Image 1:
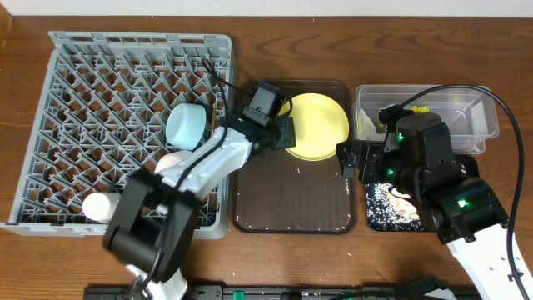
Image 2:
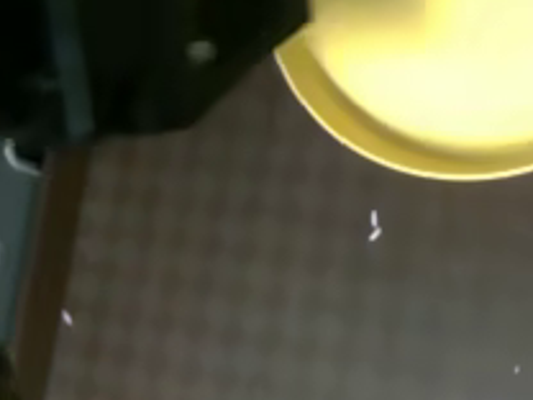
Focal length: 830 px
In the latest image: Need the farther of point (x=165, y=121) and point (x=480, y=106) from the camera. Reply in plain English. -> Of point (x=165, y=121) and point (x=480, y=106), the camera is farther from point (x=480, y=106).
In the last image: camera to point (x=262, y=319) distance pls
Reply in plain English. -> The distance from the camera to point (x=262, y=319) is 356 millimetres.
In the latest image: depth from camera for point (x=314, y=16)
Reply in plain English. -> Seen from the camera, point (x=314, y=16) lies at a depth of 358 millimetres.
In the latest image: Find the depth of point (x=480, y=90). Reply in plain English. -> Point (x=480, y=90) appears at a camera distance of 317 millimetres.
